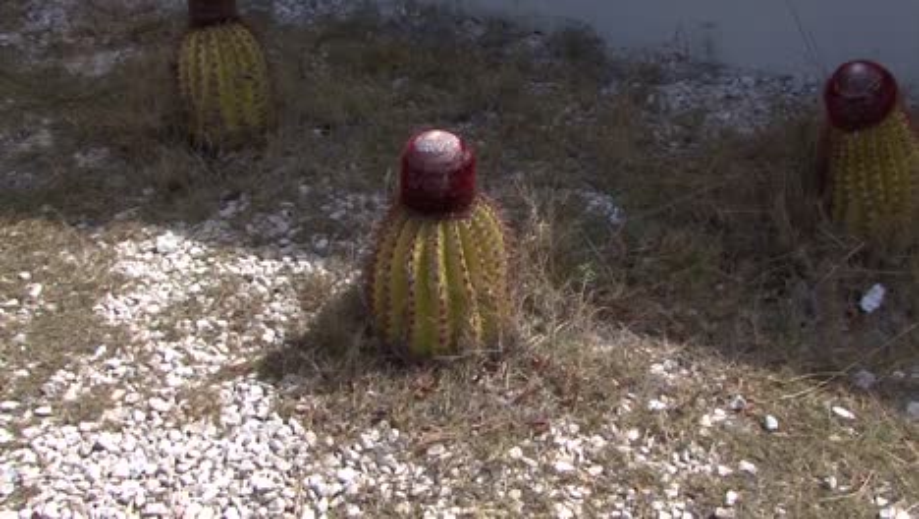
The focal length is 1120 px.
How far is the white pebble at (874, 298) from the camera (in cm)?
322.4
